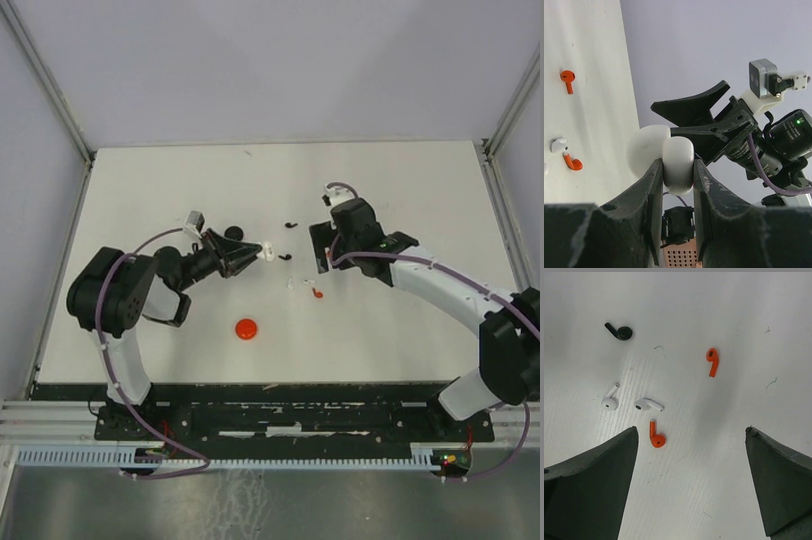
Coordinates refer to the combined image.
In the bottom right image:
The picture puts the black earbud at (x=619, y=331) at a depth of 23.8 cm.
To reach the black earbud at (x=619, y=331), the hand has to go left.
